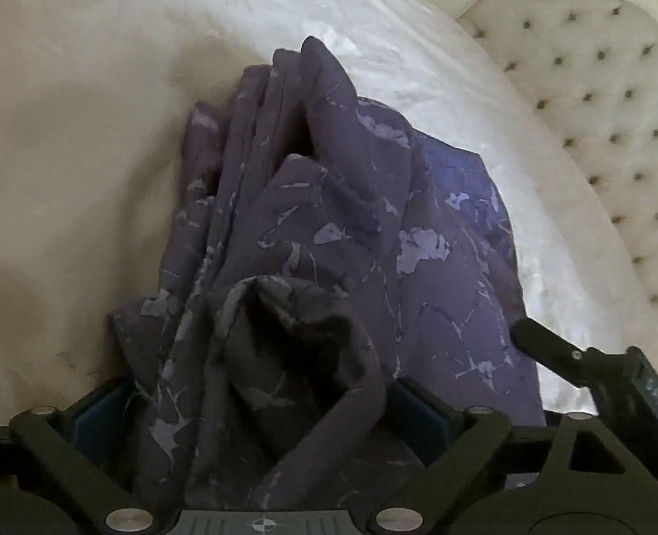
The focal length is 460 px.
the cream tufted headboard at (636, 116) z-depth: 1.208 meters
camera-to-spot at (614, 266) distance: 1.107 meters
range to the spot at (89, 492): 0.061 meters
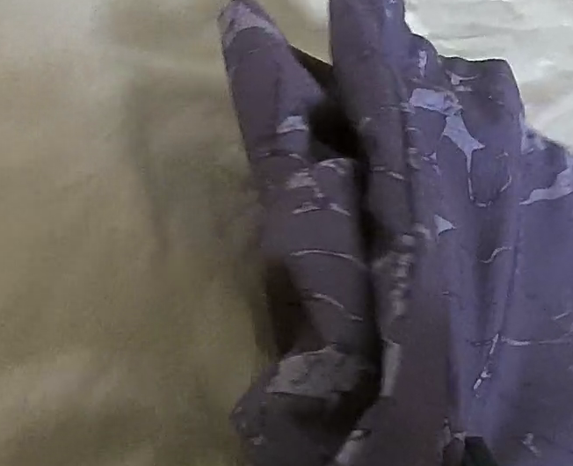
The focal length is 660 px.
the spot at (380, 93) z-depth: 0.182 meters
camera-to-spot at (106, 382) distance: 0.165 meters
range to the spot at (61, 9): 0.259 meters
